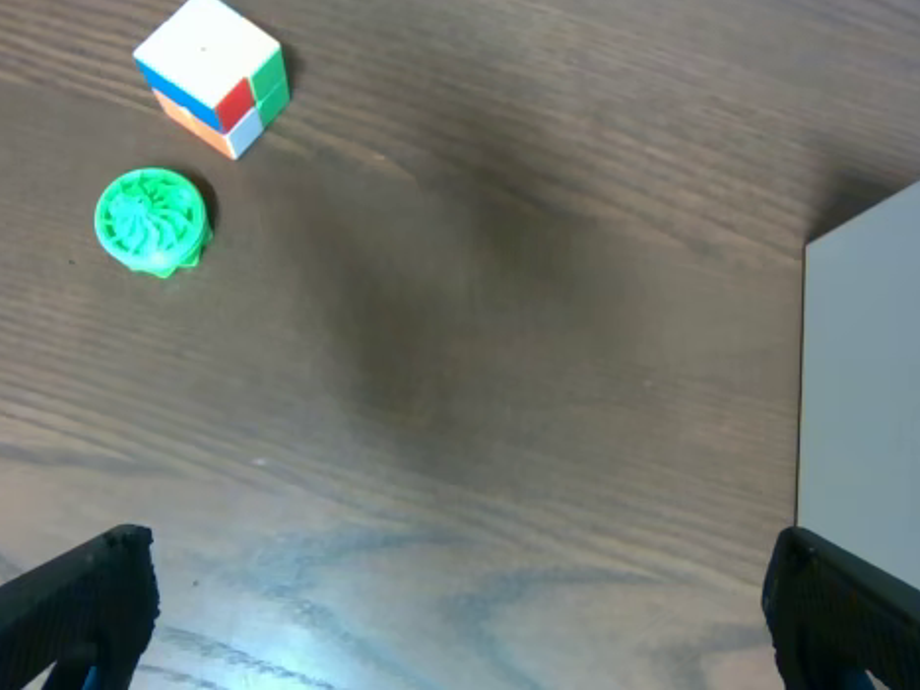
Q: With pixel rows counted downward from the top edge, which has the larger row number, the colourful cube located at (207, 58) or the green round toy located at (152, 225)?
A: The green round toy.
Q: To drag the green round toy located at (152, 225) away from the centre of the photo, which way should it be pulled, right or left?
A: Left.
